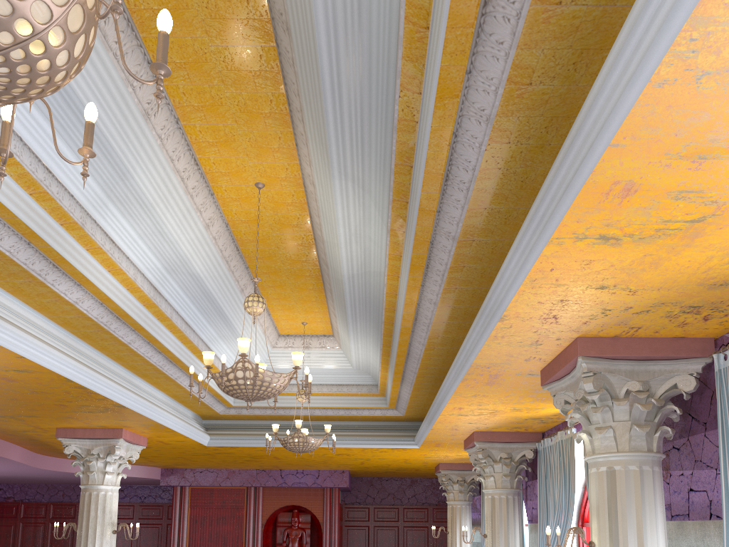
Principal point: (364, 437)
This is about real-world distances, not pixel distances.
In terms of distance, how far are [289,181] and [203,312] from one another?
2.56 m

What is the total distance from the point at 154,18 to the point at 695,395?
482cm

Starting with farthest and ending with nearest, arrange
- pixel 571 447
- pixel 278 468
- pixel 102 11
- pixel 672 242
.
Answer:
1. pixel 278 468
2. pixel 571 447
3. pixel 102 11
4. pixel 672 242

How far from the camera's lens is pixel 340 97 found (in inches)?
151

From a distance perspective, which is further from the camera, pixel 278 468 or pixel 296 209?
pixel 278 468

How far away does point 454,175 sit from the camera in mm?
3649

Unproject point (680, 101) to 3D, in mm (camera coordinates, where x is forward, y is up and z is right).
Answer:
(2113, 1164, 1097)

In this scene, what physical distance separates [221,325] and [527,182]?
17.9 ft

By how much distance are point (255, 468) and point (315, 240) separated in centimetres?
990

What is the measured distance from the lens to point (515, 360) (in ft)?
17.8

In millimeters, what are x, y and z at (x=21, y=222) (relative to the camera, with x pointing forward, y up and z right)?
(4356, 1535, -2454)

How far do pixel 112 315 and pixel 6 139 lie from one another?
14.7 feet

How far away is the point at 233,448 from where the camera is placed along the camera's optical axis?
38.7 ft

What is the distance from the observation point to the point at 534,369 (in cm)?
570

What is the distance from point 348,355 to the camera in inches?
391

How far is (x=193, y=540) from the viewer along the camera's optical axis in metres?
16.3

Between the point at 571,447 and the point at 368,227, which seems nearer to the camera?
the point at 368,227

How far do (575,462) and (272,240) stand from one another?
5.00 m

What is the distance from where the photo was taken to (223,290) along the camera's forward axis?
7.34 m

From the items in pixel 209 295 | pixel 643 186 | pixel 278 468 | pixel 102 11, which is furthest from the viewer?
pixel 278 468

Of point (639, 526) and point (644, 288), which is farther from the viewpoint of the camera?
point (639, 526)

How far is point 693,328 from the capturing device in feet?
14.8

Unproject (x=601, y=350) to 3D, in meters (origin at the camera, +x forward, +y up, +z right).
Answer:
(4.70, 0.67, 1.83)
